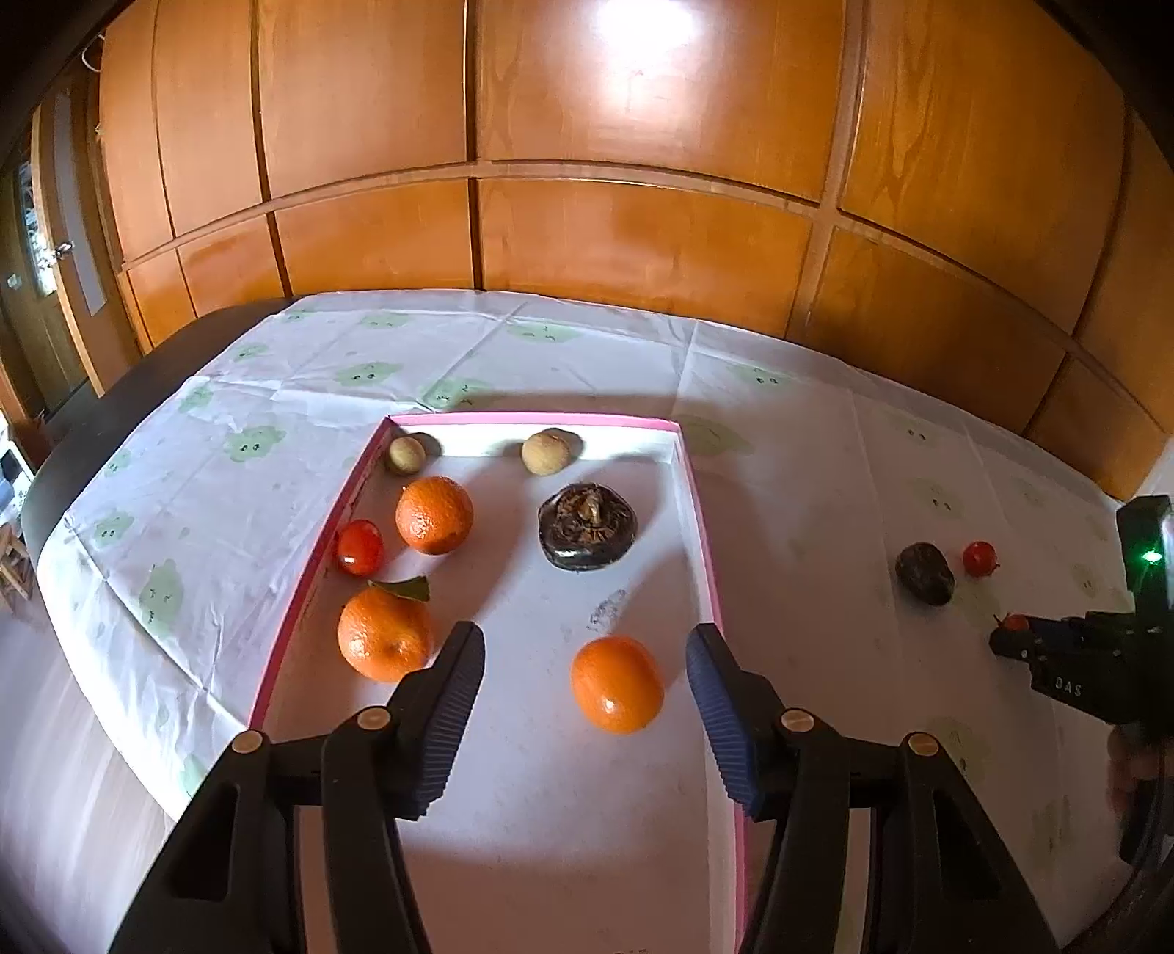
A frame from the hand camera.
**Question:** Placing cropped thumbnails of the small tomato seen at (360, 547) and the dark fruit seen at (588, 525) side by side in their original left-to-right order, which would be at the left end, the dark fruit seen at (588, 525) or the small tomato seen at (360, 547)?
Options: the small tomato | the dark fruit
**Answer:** the small tomato

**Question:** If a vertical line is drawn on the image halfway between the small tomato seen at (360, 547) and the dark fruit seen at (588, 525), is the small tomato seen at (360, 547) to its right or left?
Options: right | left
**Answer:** left

